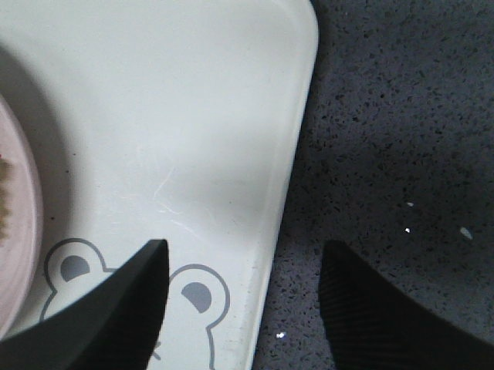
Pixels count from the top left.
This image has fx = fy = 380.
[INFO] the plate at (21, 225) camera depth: 208mm.
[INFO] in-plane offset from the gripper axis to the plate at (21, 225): Left: 120mm, down: 31mm.
